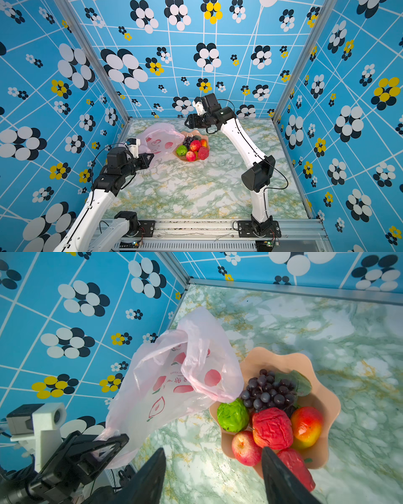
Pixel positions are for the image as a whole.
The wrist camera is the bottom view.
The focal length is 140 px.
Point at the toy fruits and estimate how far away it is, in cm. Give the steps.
Location: (272, 424)
Opposite edges: (253, 432), (290, 426)
Apparent size = √((290 - 253)² + (432 - 426)²) = 37 px
Real size ≈ 6.1 cm
Depth = focal length · real size / apparent size = 140 · 6.1 / 37 = 23.1 cm
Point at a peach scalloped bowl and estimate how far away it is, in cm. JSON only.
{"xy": [283, 361], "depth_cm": 31.6}
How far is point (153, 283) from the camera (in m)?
0.574
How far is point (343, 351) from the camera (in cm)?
30.6
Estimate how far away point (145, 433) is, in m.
0.307
